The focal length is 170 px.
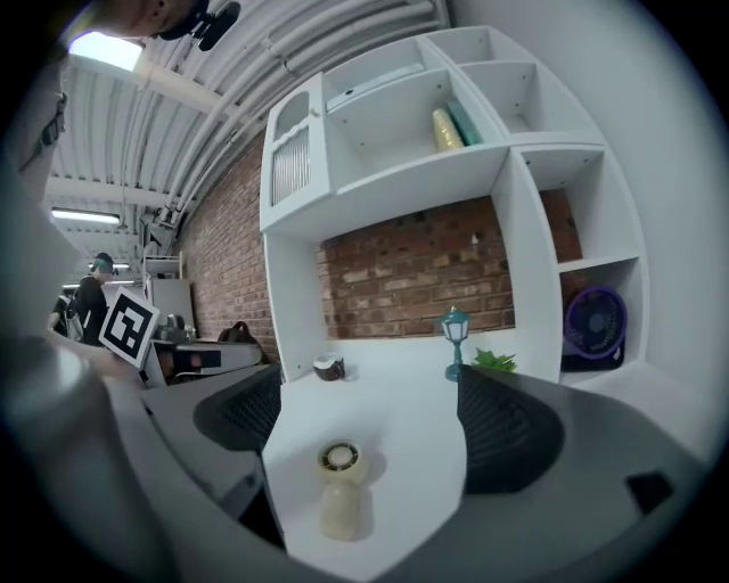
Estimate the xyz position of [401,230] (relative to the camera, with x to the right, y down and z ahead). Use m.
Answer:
(0.139, -0.214, 0.649)

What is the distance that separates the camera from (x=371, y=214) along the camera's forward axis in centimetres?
54.4

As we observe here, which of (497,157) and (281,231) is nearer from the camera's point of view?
(497,157)

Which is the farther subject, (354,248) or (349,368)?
(354,248)

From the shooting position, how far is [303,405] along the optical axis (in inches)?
14.75

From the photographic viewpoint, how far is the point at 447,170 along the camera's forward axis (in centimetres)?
33.1

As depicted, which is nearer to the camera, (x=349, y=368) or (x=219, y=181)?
(x=349, y=368)

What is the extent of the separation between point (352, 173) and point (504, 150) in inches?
16.84

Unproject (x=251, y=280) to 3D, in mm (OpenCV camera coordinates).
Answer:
(-813, -32, 1089)

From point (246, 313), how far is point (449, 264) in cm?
134.6

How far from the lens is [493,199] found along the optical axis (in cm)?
41.9

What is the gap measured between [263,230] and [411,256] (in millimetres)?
534

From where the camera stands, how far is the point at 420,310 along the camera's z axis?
0.631 metres

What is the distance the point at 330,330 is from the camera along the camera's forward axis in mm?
805

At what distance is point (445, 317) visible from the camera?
407mm

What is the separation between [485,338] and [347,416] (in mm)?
450

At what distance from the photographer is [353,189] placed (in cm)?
38.3
